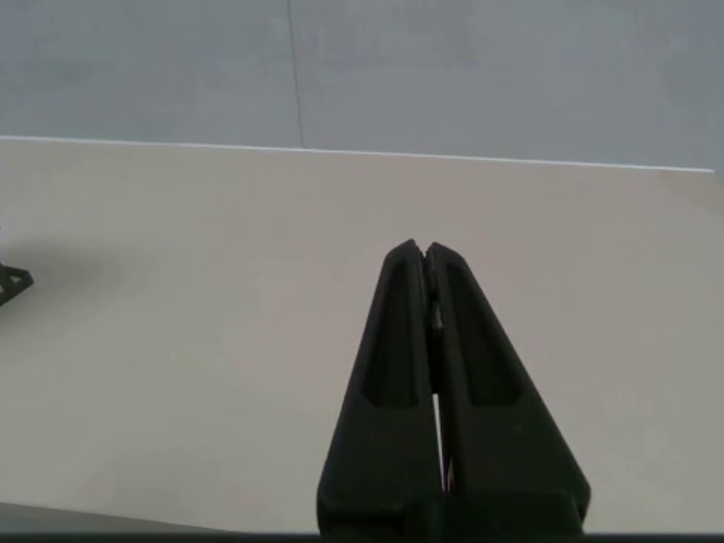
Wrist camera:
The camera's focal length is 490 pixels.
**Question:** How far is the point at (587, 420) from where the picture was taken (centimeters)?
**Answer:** 32.6 cm

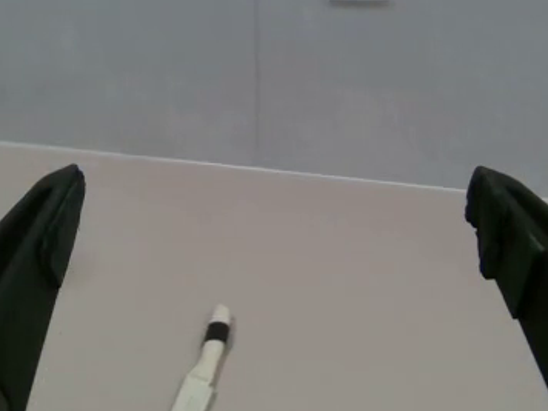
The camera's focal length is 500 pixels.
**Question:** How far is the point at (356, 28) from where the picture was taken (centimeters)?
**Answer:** 70.7 cm

